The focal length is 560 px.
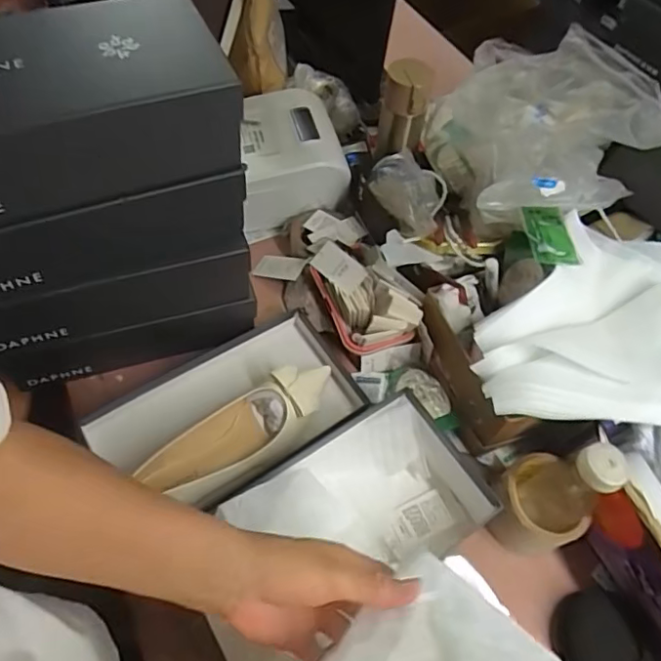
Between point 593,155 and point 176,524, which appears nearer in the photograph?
point 176,524

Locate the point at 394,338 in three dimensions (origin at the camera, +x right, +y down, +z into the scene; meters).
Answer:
(0.080, 0.007, 0.716)

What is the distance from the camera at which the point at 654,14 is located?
0.79 metres

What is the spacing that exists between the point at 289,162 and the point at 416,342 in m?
0.30

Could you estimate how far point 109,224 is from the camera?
0.51m

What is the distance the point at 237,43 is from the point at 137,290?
420 millimetres

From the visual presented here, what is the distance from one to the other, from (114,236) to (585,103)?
0.62m

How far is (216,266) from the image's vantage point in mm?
596

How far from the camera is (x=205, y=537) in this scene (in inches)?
14.90

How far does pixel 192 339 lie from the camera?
2.303 ft

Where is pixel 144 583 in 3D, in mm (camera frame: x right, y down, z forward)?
(-121, 162, 376)

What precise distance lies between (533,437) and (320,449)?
0.26m

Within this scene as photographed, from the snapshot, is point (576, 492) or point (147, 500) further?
point (576, 492)

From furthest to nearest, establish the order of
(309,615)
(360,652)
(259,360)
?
(259,360) → (309,615) → (360,652)

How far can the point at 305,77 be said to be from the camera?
35.88 inches

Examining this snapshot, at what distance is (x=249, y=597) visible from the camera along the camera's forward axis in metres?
0.37

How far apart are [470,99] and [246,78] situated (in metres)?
0.35

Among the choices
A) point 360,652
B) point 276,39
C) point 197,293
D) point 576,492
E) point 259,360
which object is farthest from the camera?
point 276,39

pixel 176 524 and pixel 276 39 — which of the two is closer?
pixel 176 524

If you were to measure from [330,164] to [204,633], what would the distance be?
22.32 inches

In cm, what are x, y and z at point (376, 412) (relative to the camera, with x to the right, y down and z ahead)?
(5.0, 8.9, 63.2)

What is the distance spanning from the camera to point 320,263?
75.0 centimetres

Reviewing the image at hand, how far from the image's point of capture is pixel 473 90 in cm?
83.3
